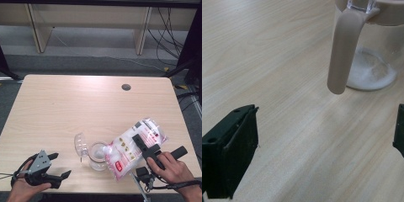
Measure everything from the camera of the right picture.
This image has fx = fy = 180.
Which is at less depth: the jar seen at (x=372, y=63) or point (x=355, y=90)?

The jar seen at (x=372, y=63)

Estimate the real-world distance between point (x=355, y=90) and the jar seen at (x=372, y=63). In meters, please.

0.038 meters

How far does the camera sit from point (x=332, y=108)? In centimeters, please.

18.3 centimeters

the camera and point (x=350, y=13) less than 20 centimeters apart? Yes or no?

Yes

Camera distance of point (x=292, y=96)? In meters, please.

0.195 meters

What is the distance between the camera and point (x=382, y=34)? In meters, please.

0.146 meters

